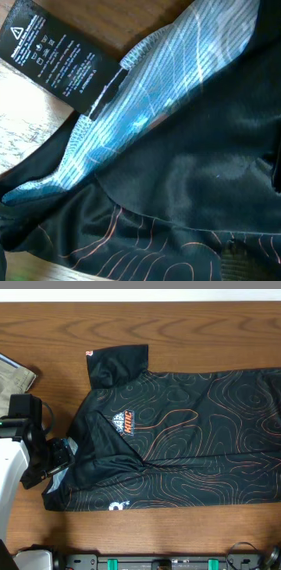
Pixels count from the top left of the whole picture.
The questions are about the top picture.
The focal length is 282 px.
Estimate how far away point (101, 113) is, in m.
0.142
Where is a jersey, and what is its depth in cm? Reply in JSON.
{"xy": [207, 190], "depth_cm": 17.3}
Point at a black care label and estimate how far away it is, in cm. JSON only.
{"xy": [55, 61], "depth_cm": 13.2}
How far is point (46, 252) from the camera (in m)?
0.185
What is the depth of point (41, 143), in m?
0.157
